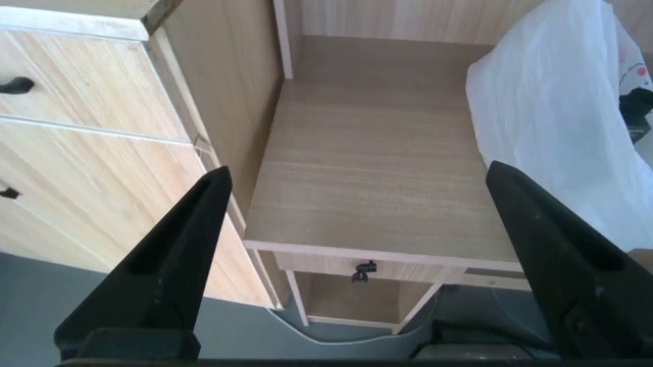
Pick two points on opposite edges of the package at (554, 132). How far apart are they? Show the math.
Real size ≈ 17.6 cm
Edge pixels: (479, 147), (622, 119)
Apparent size = √((622 − 479)² + (147 − 119)²) = 146 px
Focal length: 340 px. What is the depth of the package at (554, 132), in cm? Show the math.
Depth = focal length × real size / apparent size = 340 × 17.6 / 146 = 41.0 cm
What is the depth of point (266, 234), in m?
0.446
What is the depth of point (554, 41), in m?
0.383
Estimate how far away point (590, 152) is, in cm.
35.5
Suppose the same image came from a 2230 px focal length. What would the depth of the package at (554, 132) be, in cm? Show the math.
Depth = focal length × real size / apparent size = 2230 × 17.6 / 146 = 268.8 cm
